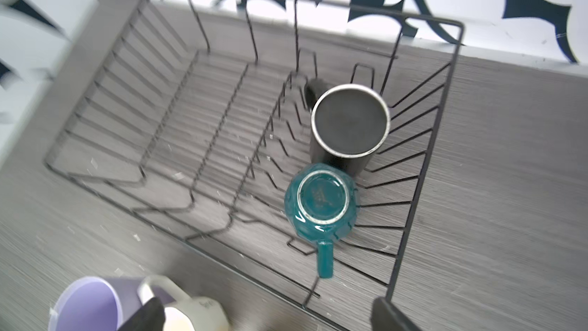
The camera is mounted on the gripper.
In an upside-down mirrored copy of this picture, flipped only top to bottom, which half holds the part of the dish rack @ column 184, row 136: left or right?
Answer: Left
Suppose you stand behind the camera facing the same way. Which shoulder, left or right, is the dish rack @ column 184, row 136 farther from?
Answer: Right
